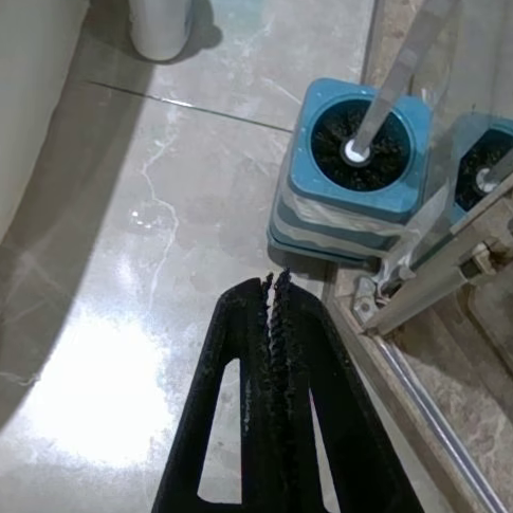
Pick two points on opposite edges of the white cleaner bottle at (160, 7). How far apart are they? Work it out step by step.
Real span: about 5.9 cm
Opposite edges: (129, 7), (190, 7)
Span in the image = 190 - 129 = 61 px
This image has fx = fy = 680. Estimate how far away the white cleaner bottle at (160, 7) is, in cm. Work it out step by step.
Distance from the camera = focal length * real span / span in the image = 680 * 5.9 / 61 = 65.8 cm
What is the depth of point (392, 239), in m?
0.554
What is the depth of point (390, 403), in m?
0.637
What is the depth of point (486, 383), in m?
0.630
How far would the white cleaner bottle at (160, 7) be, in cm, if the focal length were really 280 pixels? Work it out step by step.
Distance from the camera = focal length * real span / span in the image = 280 * 5.9 / 61 = 27.1 cm
